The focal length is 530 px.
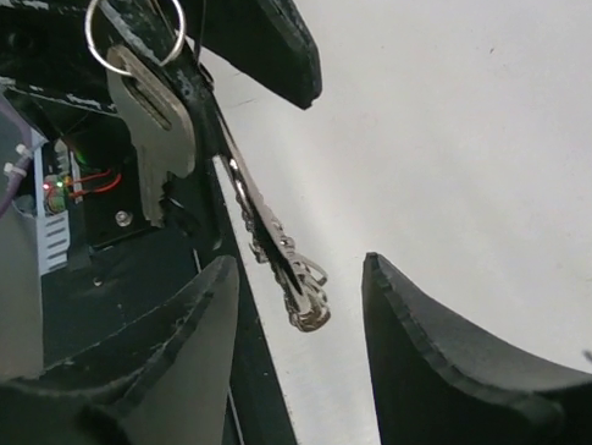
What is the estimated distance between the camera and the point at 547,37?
0.463m

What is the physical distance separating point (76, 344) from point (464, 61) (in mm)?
400

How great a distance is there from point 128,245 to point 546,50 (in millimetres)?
398

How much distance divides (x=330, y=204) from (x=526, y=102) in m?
0.187

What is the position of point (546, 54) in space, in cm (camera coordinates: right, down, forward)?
(22.1, -14.8, 45.4)

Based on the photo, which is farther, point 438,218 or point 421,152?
point 421,152

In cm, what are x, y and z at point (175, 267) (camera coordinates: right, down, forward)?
(-9.5, 3.5, 41.9)

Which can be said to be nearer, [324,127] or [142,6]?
[142,6]

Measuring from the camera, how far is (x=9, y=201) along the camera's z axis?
0.477m

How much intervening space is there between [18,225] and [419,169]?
35.0 cm

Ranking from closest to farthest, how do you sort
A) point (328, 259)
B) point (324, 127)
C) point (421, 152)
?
point (328, 259) < point (421, 152) < point (324, 127)

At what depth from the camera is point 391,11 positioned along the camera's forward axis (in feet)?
1.687

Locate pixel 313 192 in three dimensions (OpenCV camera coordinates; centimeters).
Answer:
(1.4, -2.5, 42.7)

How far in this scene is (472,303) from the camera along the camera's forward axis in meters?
0.360

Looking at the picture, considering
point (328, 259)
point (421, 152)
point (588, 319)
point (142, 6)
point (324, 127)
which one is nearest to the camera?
point (142, 6)

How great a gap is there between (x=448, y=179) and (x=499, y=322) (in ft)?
0.387

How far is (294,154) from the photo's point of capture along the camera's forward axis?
44.9cm

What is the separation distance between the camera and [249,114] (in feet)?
1.573

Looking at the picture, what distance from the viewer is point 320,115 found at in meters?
0.465

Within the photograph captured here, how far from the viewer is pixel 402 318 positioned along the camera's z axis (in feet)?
0.313

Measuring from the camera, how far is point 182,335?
0.090 meters

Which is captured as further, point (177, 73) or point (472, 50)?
point (472, 50)

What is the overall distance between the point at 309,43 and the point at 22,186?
45.9cm
